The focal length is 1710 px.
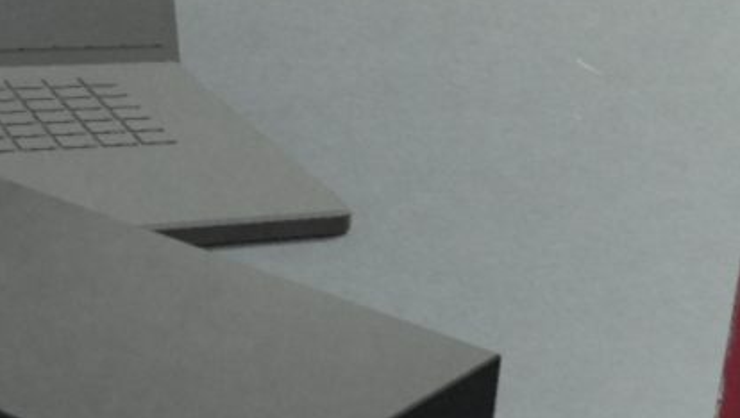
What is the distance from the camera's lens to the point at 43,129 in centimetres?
80.7

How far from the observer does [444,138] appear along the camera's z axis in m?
0.89

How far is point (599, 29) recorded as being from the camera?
115.8 centimetres

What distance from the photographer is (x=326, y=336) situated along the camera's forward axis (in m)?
0.52

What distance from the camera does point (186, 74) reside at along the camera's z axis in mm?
918

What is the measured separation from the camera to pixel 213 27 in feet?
3.50

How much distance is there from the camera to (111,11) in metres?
0.93
